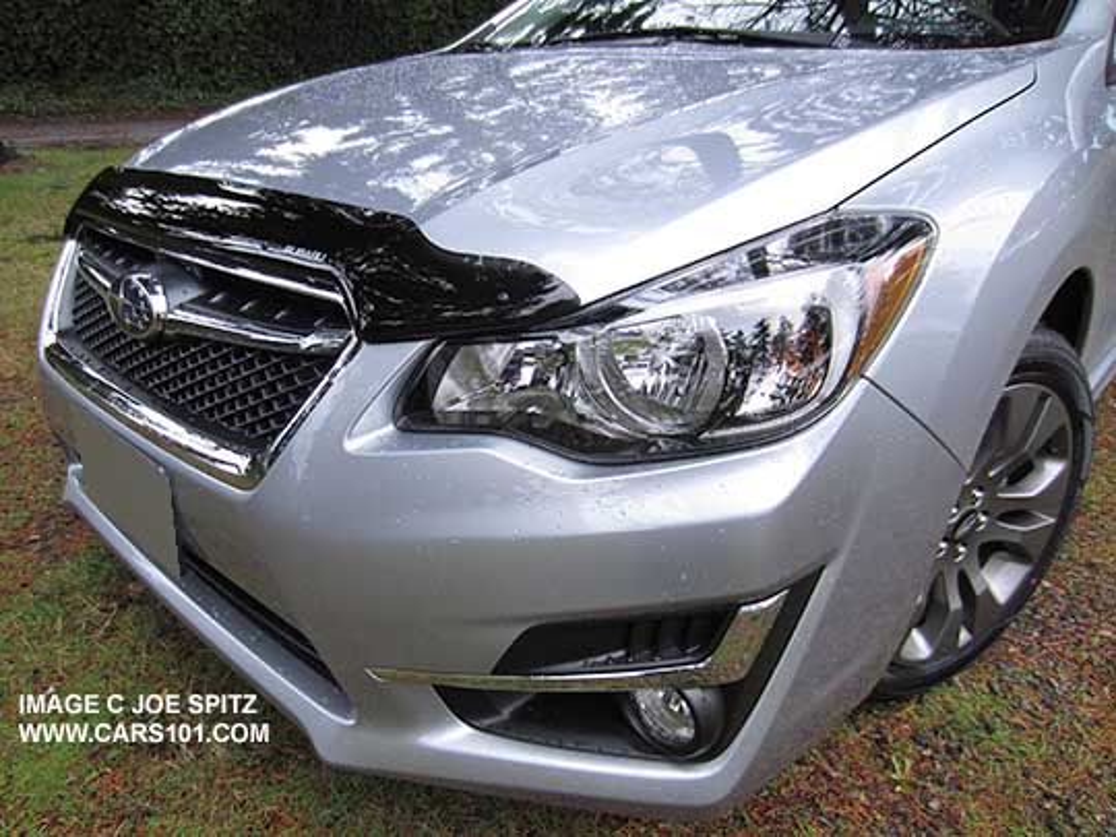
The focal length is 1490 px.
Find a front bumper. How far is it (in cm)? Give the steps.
Position in the image: (538, 563)
Edges: (98, 532), (922, 581)
Size in the image = √((922 - 98)² + (581 - 532)²) = 825 px
Actual size ≈ 101.3 cm
Distance from the camera = focal length · actual size / size in the image = 1490 · 101.3 / 825 = 183.0 cm
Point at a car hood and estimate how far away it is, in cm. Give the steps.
Position in the image: (598, 145)
Edges: (133, 164), (1032, 83)
Size in the image = √((1032 - 133)² + (164 - 83)²) = 903 px
Actual size ≈ 127.9 cm
Distance from the camera = focal length · actual size / size in the image = 1490 · 127.9 / 903 = 211.0 cm
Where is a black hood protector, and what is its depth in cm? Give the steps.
Position in the image: (323, 251)
Edges: (87, 189), (571, 313)
Size in the image = √((571 - 87)² + (313 - 189)²) = 500 px
Actual size ≈ 64.7 cm
Distance from the camera = focal length · actual size / size in the image = 1490 · 64.7 / 500 = 192.8 cm
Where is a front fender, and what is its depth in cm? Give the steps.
Position in the image: (1001, 246)
Edges: (931, 428), (1083, 40)
Size in the image = √((1083 - 931)² + (428 - 40)²) = 417 px
Actual size ≈ 55.6 cm
Distance from the camera = focal length · actual size / size in the image = 1490 · 55.6 / 417 = 198.7 cm
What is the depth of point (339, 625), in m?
1.882
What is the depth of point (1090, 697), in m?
2.397
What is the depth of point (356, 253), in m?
1.913
